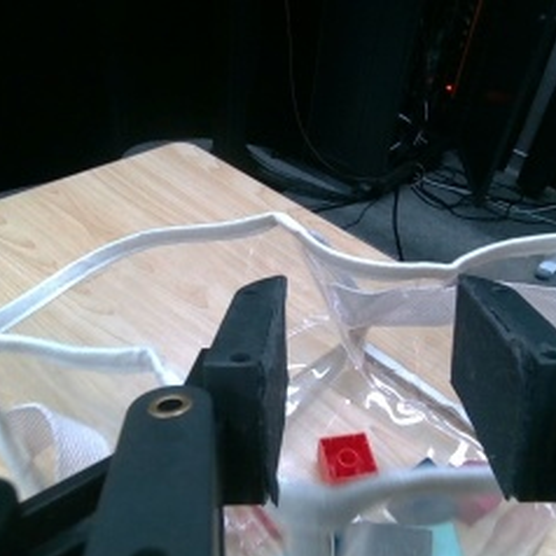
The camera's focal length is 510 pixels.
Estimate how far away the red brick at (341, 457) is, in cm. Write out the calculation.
True span: about 3.6 cm
Endpoints: (317, 461), (373, 454)
Span in pixels = sqrt((373 - 317)^2 + (461 - 454)^2) = 56 px
Distance = focal length * true span / span in pixels = 510 * 3.6 / 56 = 32.8 cm
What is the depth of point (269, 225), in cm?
24.4
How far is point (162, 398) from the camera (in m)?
0.069
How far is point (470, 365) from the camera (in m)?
0.092
